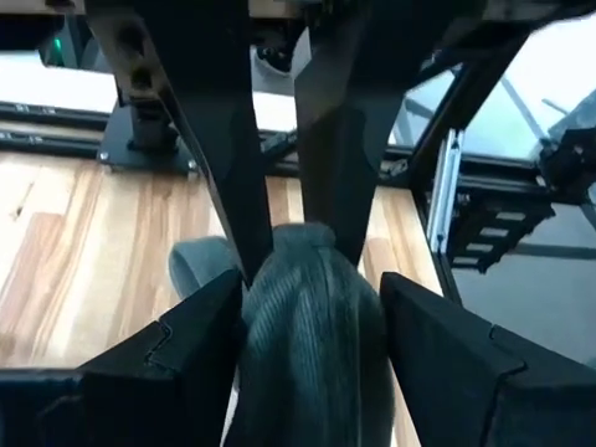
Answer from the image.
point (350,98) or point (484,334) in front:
point (484,334)
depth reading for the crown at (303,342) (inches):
3.3
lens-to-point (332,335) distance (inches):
3.4
